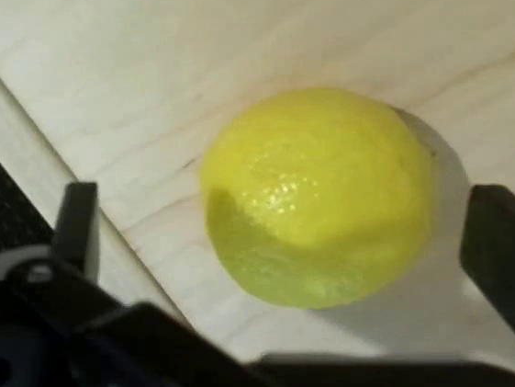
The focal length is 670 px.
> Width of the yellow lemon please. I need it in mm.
Approx. 69 mm
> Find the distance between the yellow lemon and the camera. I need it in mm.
Approx. 200 mm
